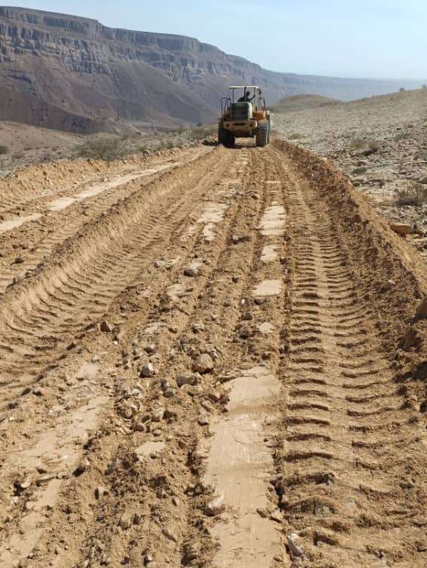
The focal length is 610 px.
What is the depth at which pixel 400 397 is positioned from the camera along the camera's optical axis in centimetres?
425

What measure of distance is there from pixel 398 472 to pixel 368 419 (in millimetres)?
594

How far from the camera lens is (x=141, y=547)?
122 inches

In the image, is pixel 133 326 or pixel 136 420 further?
pixel 133 326

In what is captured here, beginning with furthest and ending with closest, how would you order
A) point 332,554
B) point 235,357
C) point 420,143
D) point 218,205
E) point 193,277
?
point 420,143 → point 218,205 → point 193,277 → point 235,357 → point 332,554

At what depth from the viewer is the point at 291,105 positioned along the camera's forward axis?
71.9 meters

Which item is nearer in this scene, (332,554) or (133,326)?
(332,554)

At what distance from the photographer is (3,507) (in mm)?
3554

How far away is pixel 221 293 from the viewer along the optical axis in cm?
656

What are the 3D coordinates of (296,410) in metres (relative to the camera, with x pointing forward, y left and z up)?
(4.24, -0.58, -0.87)

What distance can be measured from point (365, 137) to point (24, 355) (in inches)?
843

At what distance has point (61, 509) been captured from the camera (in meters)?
3.48

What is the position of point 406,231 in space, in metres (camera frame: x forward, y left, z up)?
(9.31, -3.01, 0.82)

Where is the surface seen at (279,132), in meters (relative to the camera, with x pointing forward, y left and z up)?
(33.00, -3.62, 8.31)

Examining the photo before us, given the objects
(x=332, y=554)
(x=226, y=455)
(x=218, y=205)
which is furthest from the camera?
(x=218, y=205)

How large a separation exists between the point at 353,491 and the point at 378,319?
2.40 m

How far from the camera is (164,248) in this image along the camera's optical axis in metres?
8.63

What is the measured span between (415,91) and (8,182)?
4947 centimetres

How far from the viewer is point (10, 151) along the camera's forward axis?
5231cm

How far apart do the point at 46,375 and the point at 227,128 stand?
20.0 metres

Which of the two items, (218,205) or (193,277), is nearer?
(193,277)

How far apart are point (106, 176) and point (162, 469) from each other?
13677 millimetres

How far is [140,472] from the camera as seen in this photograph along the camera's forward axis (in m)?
3.64
